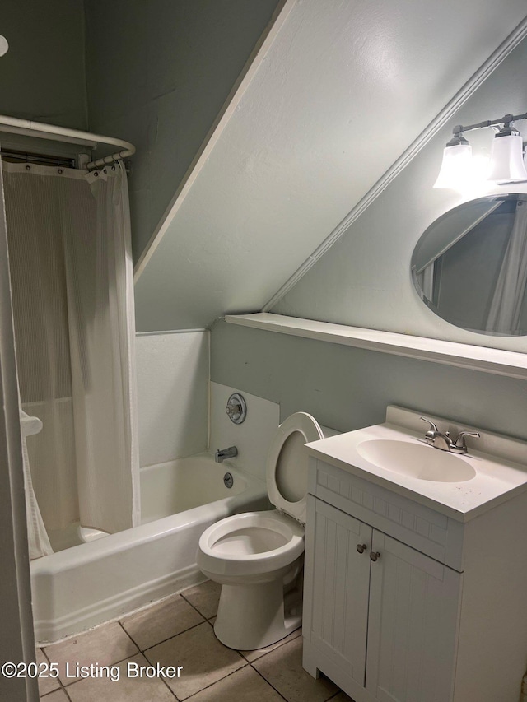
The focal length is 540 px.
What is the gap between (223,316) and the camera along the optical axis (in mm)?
2820

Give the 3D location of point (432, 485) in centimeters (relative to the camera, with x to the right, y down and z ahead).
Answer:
(47, 37, 148)

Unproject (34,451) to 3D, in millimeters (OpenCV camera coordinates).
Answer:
(-1016, 447, 2387)

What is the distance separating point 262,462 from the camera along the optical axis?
8.85 feet

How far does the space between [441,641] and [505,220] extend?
4.40ft

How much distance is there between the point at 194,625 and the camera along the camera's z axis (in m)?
2.11

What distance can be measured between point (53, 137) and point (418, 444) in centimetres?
181

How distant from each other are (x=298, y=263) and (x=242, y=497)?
1.13 metres

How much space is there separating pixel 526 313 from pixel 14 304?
196cm

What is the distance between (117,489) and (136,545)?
13.3 inches

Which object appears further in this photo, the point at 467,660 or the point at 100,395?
the point at 100,395

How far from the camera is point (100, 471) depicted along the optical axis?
8.05ft

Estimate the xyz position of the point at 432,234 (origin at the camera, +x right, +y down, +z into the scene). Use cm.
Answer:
(65, -45, 206)

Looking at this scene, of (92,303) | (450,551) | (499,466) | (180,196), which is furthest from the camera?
(92,303)

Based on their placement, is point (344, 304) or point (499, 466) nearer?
point (499, 466)

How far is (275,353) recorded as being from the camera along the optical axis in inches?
101

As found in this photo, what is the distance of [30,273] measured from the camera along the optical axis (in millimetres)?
2252

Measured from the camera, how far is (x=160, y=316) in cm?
268

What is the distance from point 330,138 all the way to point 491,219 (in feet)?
2.08

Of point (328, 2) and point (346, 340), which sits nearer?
point (328, 2)

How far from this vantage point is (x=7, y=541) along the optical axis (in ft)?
1.90

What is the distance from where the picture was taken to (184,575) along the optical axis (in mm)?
2320

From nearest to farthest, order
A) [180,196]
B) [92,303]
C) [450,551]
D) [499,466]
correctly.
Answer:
[450,551]
[499,466]
[180,196]
[92,303]
